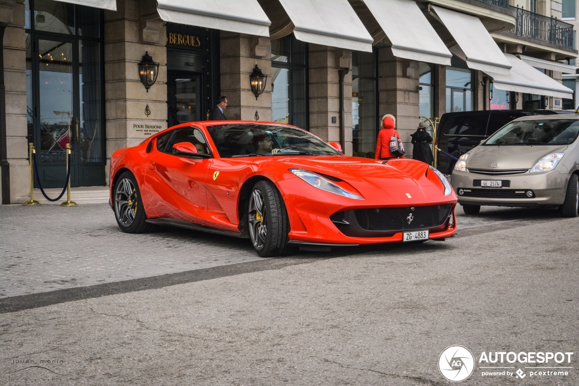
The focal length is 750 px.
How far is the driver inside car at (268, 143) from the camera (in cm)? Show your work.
Edges: (254, 143), (277, 143)
Physical span: about 26.4 cm
Apparent span = 277 - 254 = 23 px
Distance = focal length * physical span / apparent span = 750 * 26.4 / 23 = 860.9 cm
